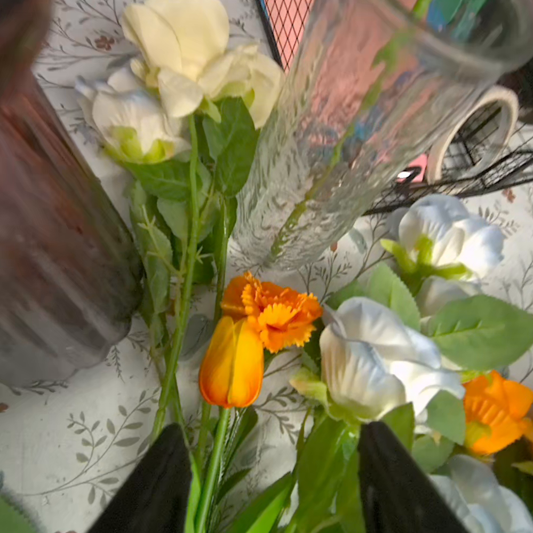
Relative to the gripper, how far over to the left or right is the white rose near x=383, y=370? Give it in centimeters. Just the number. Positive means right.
5.0
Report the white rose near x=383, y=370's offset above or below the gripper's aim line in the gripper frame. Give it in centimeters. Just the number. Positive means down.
3.2
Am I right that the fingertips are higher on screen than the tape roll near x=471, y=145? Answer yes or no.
no
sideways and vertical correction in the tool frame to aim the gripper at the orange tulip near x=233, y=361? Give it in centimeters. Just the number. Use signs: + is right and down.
(-1.8, 4.7)
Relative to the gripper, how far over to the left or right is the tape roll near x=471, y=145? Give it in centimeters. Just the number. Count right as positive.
20.8
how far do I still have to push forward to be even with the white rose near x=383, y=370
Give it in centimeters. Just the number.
5.4
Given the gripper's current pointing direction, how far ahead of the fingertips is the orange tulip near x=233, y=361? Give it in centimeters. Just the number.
7.4
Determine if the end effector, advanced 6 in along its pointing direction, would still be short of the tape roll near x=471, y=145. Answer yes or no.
yes
